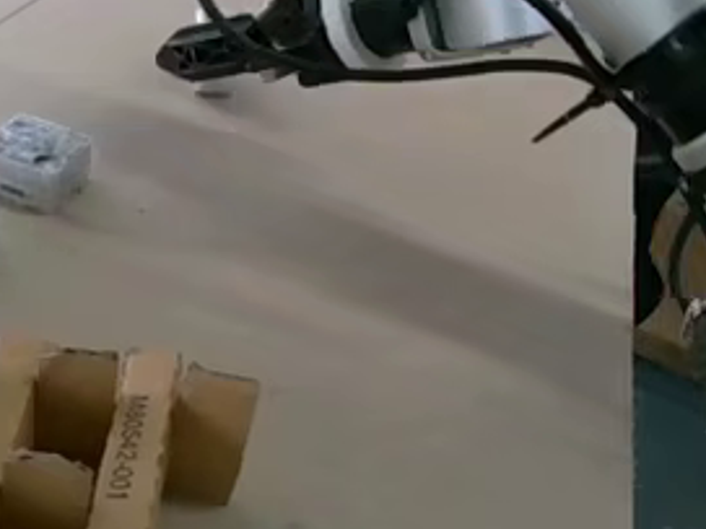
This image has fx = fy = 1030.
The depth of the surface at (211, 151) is 20 in.
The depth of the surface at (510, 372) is 16 in.
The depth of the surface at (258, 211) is 19 in.
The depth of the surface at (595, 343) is 18 in.
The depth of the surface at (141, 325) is 15 in.
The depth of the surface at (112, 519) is 10 in.
